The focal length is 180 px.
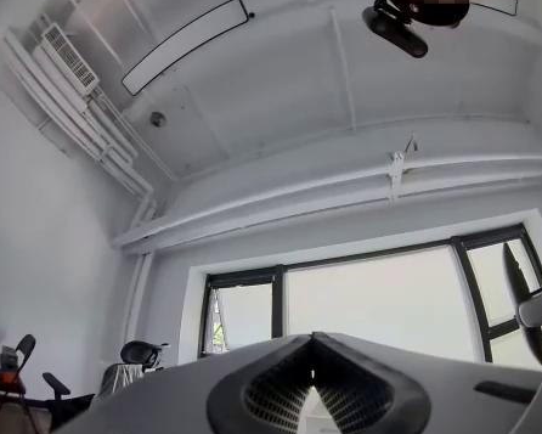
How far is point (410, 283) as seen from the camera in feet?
3.706

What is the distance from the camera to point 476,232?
966 mm

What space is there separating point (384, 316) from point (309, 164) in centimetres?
150.9

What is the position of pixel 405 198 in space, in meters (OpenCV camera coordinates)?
(0.993, -0.171, 1.157)

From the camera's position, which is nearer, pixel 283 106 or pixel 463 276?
pixel 463 276

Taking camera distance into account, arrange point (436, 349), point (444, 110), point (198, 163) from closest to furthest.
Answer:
point (436, 349), point (444, 110), point (198, 163)

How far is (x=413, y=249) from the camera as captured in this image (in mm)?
1219

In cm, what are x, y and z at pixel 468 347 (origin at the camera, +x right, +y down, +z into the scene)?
(141.4, 91.8, 63.8)

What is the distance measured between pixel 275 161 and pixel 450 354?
2.387 meters

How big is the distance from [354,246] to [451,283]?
90.0 centimetres

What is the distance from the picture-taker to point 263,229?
1633 mm

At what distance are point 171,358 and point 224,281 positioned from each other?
2.981ft

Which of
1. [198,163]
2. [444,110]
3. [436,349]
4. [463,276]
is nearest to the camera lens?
[436,349]

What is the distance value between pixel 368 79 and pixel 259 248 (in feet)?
6.359

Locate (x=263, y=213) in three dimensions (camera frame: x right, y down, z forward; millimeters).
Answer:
(-58, -27, 1350)

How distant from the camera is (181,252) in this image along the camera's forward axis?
202.3 centimetres

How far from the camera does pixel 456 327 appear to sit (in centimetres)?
76.9

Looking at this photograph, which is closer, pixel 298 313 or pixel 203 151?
pixel 298 313

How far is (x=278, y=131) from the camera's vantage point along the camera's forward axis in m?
2.069

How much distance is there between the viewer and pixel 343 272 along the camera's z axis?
1444 mm

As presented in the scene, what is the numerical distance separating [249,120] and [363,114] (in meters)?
1.244

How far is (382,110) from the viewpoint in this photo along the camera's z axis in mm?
1653

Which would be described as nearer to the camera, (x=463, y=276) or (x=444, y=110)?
(x=463, y=276)
